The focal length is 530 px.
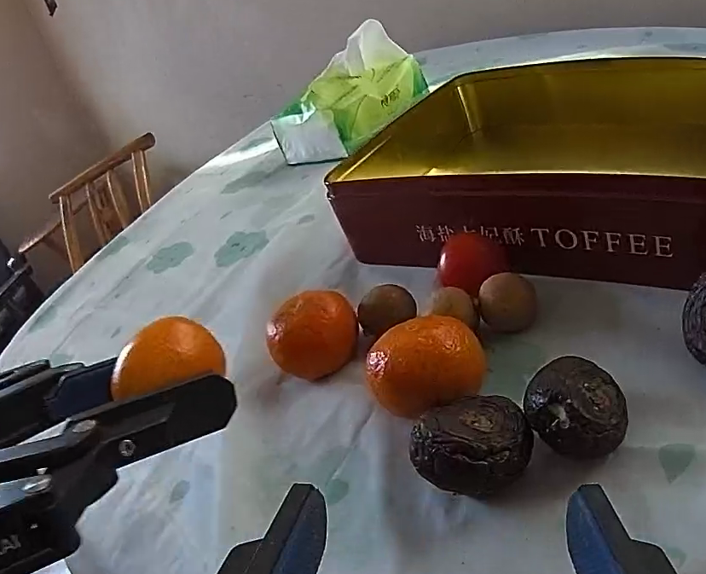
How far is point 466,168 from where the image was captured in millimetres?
349

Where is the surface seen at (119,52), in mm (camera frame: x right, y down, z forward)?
(-949, -941, 1793)

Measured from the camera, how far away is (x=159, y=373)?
0.158 meters

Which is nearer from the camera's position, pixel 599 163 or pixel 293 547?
pixel 293 547

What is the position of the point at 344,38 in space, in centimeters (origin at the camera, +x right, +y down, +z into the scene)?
(-3.8, -53.2, 104.1)

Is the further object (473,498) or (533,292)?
(533,292)

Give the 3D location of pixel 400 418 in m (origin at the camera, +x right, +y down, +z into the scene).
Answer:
(0.017, 0.049, 0.194)

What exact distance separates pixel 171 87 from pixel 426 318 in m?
1.799

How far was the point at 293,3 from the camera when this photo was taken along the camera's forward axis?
1.068 m

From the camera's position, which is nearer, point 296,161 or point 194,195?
point 296,161

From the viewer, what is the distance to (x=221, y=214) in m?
0.488

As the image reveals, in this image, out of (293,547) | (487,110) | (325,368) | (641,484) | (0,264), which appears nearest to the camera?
(293,547)

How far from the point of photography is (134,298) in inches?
16.63

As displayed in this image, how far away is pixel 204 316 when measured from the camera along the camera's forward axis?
0.329 metres

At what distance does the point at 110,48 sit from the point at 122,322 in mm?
1937

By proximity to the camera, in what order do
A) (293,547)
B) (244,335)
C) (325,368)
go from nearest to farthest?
(293,547) → (325,368) → (244,335)

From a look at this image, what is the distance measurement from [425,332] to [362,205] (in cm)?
10.9

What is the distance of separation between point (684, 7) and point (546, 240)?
0.616 metres

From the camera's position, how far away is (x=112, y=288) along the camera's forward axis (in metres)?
0.472

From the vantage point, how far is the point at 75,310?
483mm

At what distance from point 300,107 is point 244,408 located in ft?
1.056

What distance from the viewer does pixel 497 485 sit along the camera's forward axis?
0.459 feet

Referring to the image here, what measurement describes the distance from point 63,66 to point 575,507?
119.87 inches
